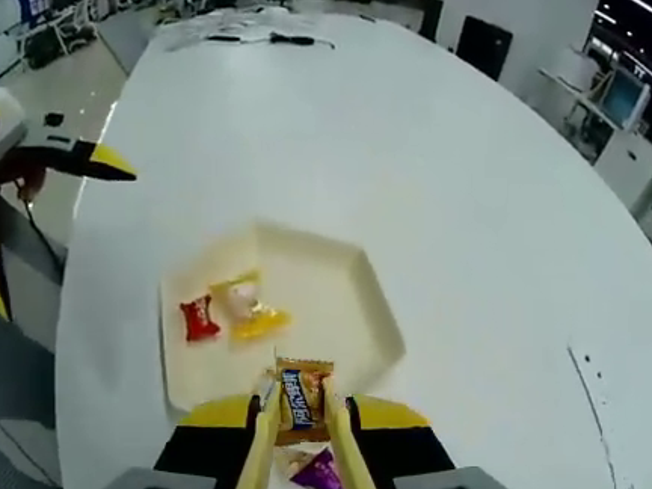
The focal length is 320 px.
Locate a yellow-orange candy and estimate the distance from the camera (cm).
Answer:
(252, 310), 26.7 cm

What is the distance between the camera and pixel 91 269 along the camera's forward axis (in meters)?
0.293

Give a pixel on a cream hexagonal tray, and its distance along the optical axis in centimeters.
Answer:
[343,287], 31.7 centimeters

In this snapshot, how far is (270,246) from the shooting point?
0.331 metres

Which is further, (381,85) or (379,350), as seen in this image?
(381,85)

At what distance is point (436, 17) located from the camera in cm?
248.2

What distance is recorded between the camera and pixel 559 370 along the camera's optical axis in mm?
287

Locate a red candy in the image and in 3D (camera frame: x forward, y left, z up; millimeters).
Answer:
[196,320], at (262, 114, -68)

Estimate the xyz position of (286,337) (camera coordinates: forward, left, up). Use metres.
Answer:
(0.277, 0.036, -0.084)

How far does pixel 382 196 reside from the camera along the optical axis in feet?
1.391

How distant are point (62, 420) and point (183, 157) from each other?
0.384 meters

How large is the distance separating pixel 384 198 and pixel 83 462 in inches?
18.13

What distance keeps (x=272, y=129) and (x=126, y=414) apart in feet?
1.491

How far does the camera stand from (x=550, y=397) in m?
0.264

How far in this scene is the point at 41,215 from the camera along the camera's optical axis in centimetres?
146.0

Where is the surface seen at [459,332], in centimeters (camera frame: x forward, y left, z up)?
(30.8, -14.2, -9.2)

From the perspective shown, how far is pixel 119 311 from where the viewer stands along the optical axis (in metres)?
0.270

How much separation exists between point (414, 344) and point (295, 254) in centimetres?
15.3

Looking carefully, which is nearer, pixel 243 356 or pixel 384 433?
pixel 384 433

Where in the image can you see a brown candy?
(302, 400)

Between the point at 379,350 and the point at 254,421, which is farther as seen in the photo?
the point at 379,350
